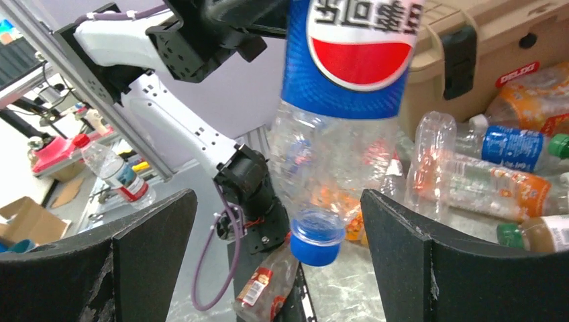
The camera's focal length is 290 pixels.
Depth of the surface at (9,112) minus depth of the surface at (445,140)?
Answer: 62.5 centimeters
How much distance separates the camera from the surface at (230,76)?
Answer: 71.5 centimeters
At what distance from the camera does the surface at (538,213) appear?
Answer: 36.5 centimeters
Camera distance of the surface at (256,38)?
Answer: 27.0 centimeters
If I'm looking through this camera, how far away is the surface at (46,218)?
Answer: 229.7 centimeters
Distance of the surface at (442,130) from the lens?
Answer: 43.4 centimeters
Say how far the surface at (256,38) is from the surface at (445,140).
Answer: 32.6 centimeters
